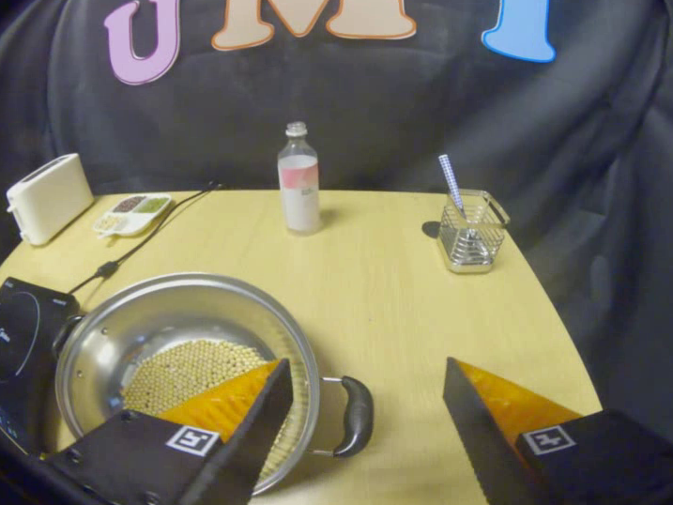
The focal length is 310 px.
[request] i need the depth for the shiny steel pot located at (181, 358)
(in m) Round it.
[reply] 0.29 m
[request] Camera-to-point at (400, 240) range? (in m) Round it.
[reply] 0.48 m
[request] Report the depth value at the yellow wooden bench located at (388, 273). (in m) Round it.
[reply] 0.41 m
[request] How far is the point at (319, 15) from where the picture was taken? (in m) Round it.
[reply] 0.37 m
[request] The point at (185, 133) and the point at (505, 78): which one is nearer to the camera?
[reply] the point at (505, 78)
